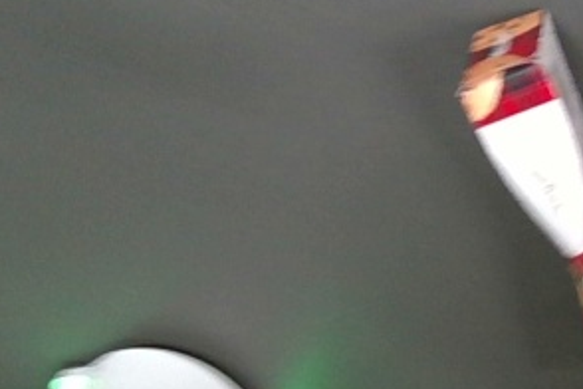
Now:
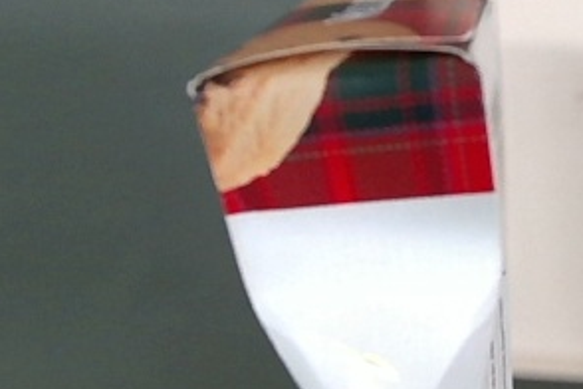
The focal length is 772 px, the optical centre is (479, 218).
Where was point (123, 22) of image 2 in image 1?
out of view
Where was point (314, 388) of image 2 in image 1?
moved
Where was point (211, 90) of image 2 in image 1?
moved
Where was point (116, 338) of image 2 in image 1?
out of view
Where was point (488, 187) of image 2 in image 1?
moved
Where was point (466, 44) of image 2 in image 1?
moved
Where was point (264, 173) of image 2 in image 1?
moved
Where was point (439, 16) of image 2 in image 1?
moved
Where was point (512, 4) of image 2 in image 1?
out of view
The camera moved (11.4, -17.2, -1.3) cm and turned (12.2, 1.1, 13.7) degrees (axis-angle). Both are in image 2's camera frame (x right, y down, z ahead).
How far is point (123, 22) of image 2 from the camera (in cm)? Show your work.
Match in image 1: out of view, so can't triangulate
Estimated depth: about 34.0 cm
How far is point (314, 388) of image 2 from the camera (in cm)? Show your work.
Match in image 1: it moved, so can't triangulate
Estimated depth: about 12.7 cm
